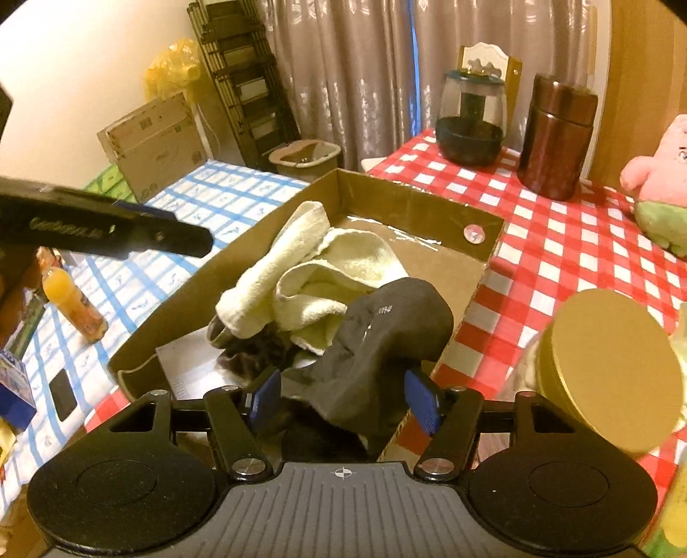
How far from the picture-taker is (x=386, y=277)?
10.23 inches

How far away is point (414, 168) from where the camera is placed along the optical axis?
485 millimetres

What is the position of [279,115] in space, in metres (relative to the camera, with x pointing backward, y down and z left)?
(-1.933, -1.252, 0.433)

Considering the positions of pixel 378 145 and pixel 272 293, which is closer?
pixel 272 293

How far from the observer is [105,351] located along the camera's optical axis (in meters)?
0.645

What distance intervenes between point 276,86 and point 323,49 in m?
0.516

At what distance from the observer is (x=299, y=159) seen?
1847 mm

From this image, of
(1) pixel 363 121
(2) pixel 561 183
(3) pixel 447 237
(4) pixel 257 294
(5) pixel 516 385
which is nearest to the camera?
(5) pixel 516 385

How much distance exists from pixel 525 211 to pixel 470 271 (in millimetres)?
175

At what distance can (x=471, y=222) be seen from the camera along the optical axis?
12.31 inches

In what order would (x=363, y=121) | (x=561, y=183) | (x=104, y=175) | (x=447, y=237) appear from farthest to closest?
(x=363, y=121)
(x=104, y=175)
(x=561, y=183)
(x=447, y=237)

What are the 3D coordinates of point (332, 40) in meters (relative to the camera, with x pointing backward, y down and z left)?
(-1.318, -1.376, 0.052)

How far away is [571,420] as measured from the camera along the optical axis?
2.68 inches

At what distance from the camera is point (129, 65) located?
108.0 cm

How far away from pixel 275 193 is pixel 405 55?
3.142 ft

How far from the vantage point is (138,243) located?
0.127 meters

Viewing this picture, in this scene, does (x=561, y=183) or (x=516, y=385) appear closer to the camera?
(x=516, y=385)

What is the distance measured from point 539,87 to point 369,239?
381mm

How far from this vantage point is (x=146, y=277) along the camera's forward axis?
82.1 centimetres

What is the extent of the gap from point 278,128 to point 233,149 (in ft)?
1.403

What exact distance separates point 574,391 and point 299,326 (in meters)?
0.192

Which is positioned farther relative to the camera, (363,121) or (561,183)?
(363,121)

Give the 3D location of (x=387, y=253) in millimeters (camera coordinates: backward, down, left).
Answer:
(-267, -36, -38)
